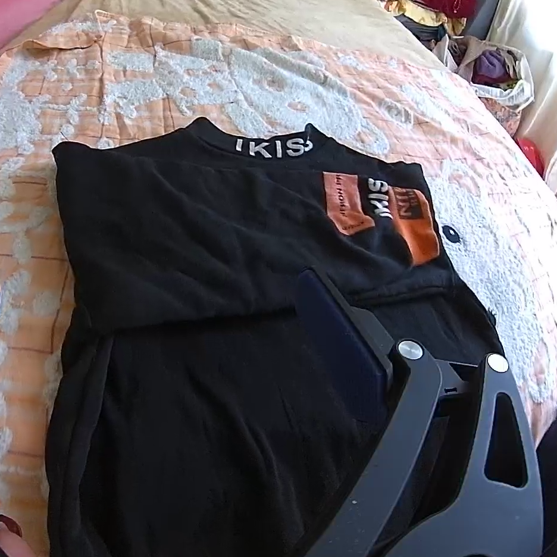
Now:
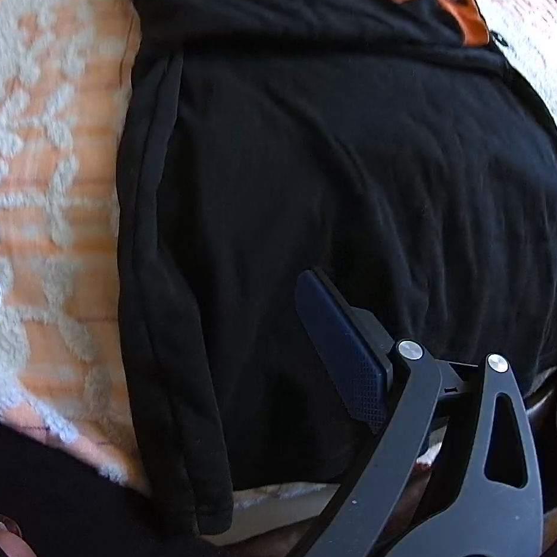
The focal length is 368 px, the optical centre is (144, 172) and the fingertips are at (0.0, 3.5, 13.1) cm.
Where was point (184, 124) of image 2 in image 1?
[107, 419]
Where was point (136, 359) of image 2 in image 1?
out of view
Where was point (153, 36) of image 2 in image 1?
[84, 320]
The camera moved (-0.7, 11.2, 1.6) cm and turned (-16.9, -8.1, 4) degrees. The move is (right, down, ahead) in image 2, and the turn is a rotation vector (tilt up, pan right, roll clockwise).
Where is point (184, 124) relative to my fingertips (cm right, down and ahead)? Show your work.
In image 1: (107, 419)
Lens distortion: too large to triangulate
Estimated depth ≈ 19.0 cm
Right of the camera = (x - centre x) · depth / focal length = (184 - 144) · 19.0 / 368 = 2.1 cm
Down from the camera = (y - centre y) · depth / focal length = (124 - 172) · 19.0 / 368 = -2.5 cm
From the fingertips = (right, down, depth) - fingertips = (2.1, -2.5, 19.0) - (0.0, 3.5, 13.1) = (2.1, -6.0, 5.9) cm
If I closed now, would that point be between the fingertips? no
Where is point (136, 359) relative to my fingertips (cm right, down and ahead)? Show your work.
In image 1: out of view, so can't triangulate
Estimated depth ≈ 14.2 cm
Right of the camera ≈ -0.4 cm
Down from the camera ≈ 8.0 cm
From the fingertips = (right, down, depth) - fingertips = (-0.4, 8.0, 14.2) - (0.0, 3.5, 13.1) = (-0.4, 4.5, 1.1) cm
If I closed now, would that point be between the fingertips? no
